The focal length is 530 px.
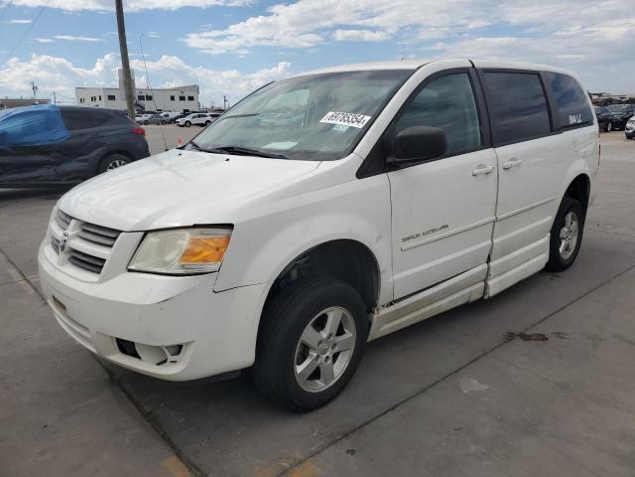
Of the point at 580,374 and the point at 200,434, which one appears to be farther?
the point at 580,374

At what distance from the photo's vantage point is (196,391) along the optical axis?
305 cm

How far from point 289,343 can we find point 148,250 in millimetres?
777

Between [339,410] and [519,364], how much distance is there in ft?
4.08

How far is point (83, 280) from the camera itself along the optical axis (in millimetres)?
2514

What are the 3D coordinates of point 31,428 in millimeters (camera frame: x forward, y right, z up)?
(2734, -1468, -975)

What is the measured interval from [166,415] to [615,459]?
2.20 metres

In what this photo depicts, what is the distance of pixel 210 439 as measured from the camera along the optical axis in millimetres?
2609

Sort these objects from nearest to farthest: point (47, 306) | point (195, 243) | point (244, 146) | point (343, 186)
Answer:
point (195, 243)
point (343, 186)
point (244, 146)
point (47, 306)

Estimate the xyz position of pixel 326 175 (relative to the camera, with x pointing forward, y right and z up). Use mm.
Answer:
(2688, 48, 318)

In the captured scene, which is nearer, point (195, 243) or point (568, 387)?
point (195, 243)

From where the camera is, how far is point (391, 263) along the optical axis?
3.00m

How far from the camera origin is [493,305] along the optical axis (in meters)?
4.25

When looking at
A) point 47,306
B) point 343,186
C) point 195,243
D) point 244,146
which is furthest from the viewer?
point 47,306

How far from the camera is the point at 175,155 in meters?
3.54

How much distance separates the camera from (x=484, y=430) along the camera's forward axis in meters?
2.65

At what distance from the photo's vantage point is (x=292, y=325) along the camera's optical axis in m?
2.53

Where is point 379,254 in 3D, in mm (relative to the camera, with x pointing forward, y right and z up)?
(2908, 338, -89)

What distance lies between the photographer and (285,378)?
8.45 feet

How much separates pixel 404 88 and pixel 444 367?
1.70m

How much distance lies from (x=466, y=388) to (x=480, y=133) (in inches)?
65.5

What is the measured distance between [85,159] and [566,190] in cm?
786

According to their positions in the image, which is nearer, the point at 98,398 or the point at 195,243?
the point at 195,243
